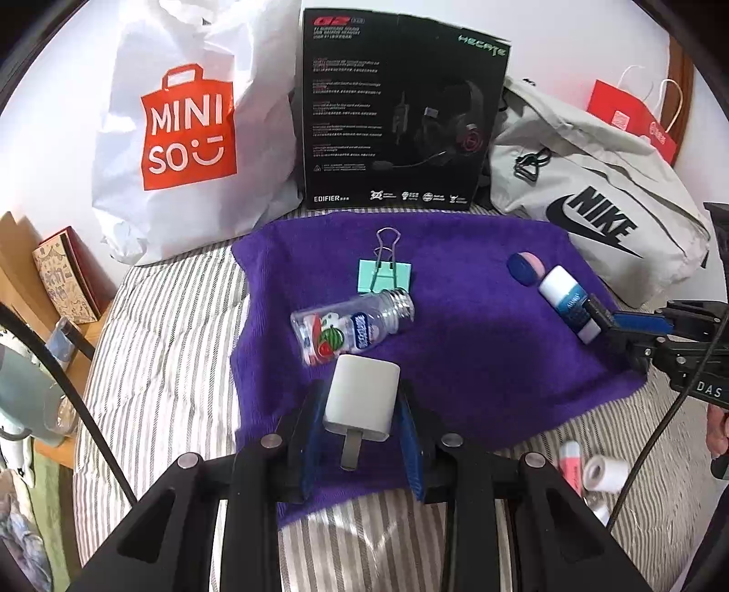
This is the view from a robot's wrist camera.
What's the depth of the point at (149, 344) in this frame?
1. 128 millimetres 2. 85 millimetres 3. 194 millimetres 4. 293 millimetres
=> 3
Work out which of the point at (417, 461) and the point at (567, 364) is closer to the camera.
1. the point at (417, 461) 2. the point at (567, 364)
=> 1
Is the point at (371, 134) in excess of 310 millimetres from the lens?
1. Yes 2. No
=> 2
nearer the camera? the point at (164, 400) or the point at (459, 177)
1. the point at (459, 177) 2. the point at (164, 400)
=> 2
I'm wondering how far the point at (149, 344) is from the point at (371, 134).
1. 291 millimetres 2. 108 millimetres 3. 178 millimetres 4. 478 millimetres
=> 1
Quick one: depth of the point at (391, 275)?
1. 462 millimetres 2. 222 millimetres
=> 2
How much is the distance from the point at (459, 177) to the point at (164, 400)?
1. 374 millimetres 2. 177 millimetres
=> 1
